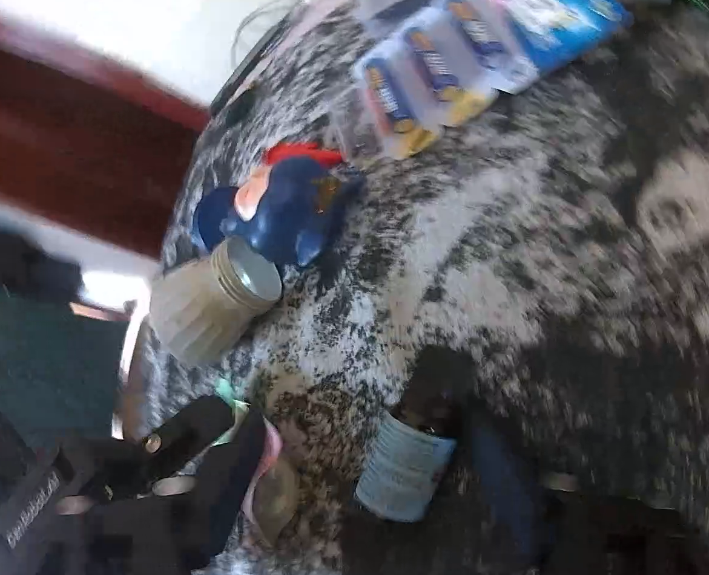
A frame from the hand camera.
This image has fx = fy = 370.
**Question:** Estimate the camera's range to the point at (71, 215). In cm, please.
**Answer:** 113.4

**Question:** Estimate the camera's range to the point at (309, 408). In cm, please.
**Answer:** 15.0

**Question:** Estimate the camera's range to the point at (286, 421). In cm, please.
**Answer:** 15.7

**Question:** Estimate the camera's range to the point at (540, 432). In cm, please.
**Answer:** 8.8

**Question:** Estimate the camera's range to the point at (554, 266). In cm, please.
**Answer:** 10.0

